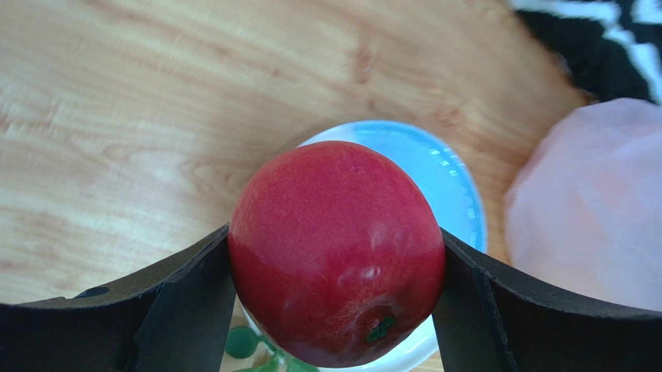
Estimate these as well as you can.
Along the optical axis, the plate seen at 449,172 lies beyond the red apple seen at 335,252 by 19 cm.
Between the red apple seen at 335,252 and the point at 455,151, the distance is 23 cm.
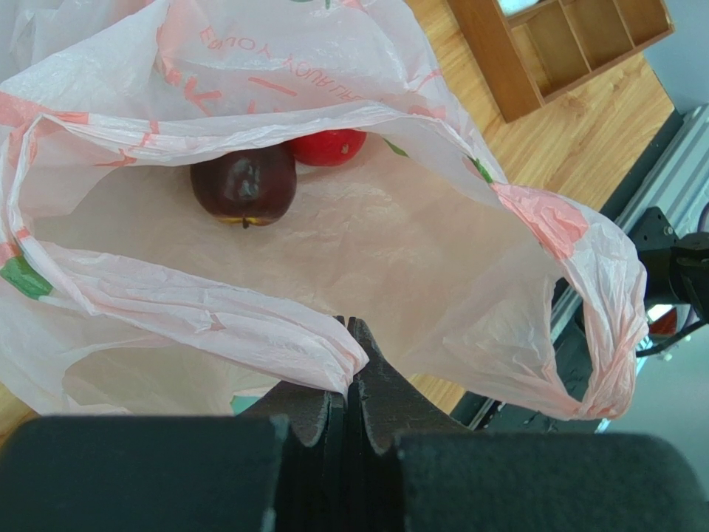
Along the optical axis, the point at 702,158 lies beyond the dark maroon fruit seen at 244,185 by 34 cm.
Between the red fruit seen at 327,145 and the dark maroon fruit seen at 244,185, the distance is 7 cm.
